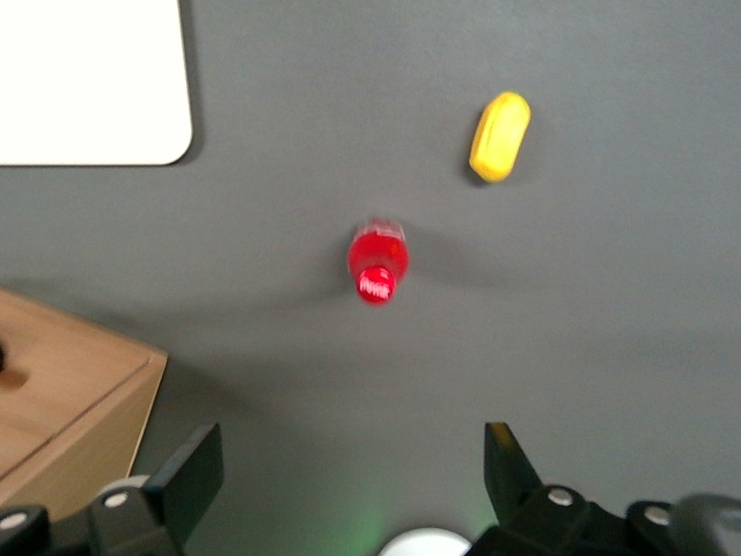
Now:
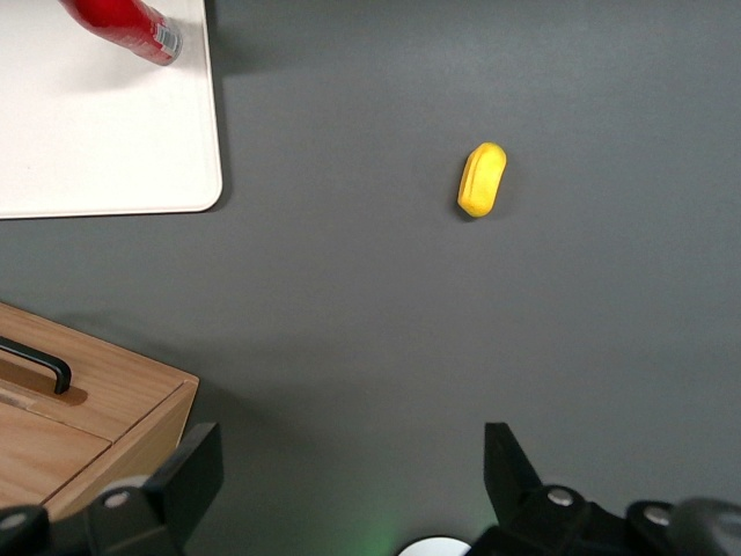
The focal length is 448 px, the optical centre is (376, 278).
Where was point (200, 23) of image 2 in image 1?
out of view
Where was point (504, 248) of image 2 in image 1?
[519, 219]
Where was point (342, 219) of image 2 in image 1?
[333, 179]
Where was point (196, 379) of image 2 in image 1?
[163, 358]
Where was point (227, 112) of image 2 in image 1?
[197, 44]
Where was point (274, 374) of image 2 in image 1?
[253, 354]
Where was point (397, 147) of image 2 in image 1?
[401, 95]
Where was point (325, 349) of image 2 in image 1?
[311, 328]
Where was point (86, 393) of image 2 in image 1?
[27, 374]
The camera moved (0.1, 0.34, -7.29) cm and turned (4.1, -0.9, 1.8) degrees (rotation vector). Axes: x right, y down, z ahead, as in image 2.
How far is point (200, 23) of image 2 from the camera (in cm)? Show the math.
Match in image 1: out of view, so can't triangulate
Estimated depth ≈ 49.6 cm
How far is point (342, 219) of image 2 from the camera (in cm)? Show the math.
Match in image 1: (333, 179)
Lens distortion: small
With the camera's turn undone = (333, 179) rotated by (-4.1, 0.9, -1.8) degrees = (338, 214)
Shift in y = 214 − 219 = -5 px, too small to triangulate
Estimated depth ≈ 54.1 cm
